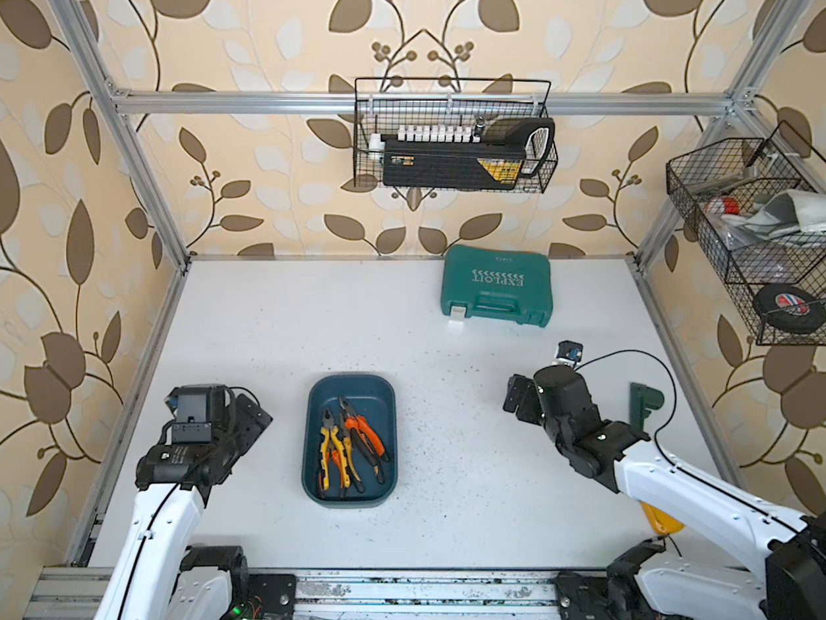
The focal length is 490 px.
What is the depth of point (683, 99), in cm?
93.6
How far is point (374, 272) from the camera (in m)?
1.22
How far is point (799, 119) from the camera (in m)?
0.81
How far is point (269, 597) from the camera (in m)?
0.75
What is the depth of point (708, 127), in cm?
98.6
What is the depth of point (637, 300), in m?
1.16
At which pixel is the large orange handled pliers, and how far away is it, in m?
(362, 433), 0.917 m
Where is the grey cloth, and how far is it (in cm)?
(793, 212), 64.9 cm
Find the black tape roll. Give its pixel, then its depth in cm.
(790, 309), 73.2 cm
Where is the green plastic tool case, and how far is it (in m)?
(476, 281), 1.122 m
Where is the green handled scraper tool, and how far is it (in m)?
(643, 400), 0.959 m
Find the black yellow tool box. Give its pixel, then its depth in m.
(495, 161), 0.853 m
